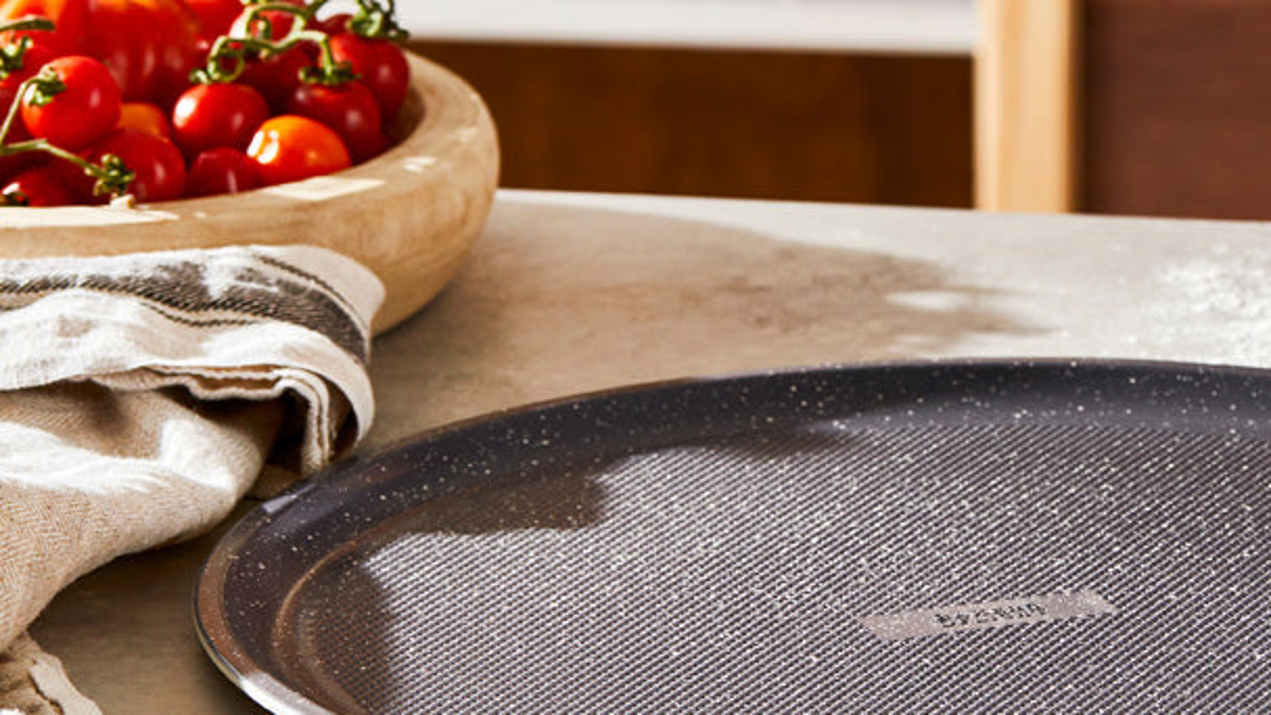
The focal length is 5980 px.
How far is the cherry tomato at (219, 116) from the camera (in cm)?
192.4
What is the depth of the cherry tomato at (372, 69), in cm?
195.3
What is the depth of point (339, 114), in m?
1.94
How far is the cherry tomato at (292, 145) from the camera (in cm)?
191.5
